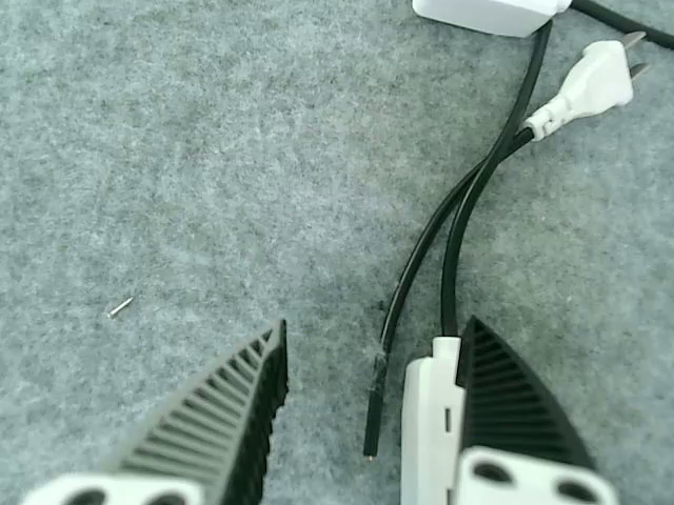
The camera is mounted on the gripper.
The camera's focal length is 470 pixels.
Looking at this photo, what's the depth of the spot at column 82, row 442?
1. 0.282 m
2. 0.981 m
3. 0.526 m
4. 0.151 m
4.
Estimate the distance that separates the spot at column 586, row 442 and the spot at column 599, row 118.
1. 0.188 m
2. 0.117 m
2.
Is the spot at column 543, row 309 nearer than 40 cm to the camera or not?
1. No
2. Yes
2.
